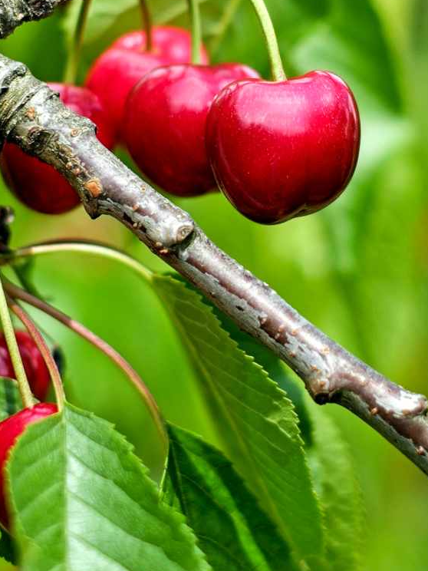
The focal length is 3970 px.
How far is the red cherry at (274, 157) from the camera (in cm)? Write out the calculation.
Endpoints: (207, 145), (360, 145)
Real span ≈ 2.4 cm
Apparent span = 360 − 207 = 153 px
Depth = focal length × real span ÷ apparent span = 3970 × 2.4 ÷ 153 = 62.3 cm
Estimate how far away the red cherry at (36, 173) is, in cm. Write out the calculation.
Endpoints: (97, 99), (21, 203)
Real span ≈ 2.1 cm
Apparent span = √((97 − 21)² + (203 − 99)²) = 129 px
Depth = focal length × real span ÷ apparent span = 3970 × 2.1 ÷ 129 = 64.6 cm
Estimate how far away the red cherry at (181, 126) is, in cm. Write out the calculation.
Endpoints: (255, 71), (152, 183)
Real span ≈ 2.5 cm
Apparent span = √((255 − 152)² + (183 − 71)²) = 152 px
Depth = focal length × real span ÷ apparent span = 3970 × 2.5 ÷ 152 = 65.3 cm
